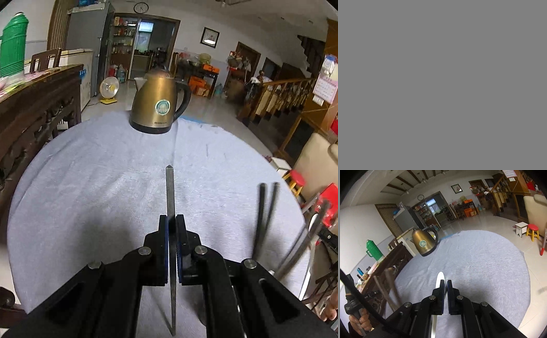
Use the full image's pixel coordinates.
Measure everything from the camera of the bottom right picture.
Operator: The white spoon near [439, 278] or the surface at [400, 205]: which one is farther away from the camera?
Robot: The surface at [400, 205]
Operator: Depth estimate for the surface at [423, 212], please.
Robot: 373.5 centimetres
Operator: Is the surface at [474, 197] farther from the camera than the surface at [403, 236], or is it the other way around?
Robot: The surface at [474, 197]
